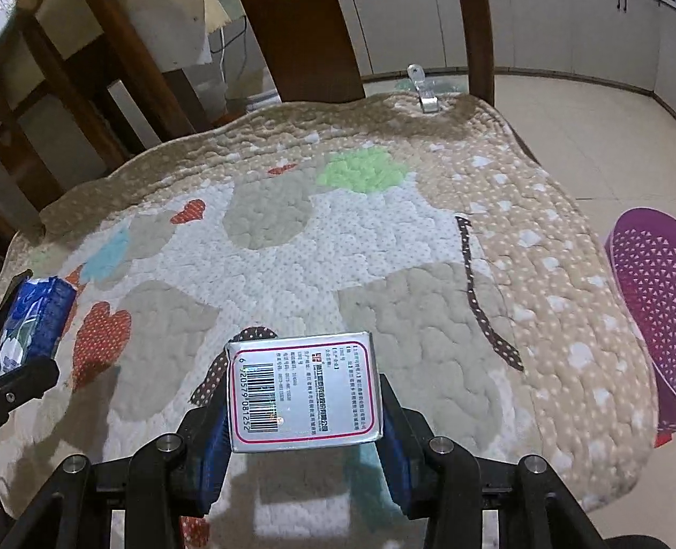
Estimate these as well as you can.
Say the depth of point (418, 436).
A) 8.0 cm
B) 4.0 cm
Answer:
A)
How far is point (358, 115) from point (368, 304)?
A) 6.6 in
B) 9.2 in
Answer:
B)
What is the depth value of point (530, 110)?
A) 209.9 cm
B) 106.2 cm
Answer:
B)
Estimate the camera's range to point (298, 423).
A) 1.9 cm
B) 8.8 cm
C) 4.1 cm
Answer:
B)
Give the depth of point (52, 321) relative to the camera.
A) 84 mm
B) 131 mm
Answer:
B)
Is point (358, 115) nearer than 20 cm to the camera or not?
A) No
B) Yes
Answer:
A)
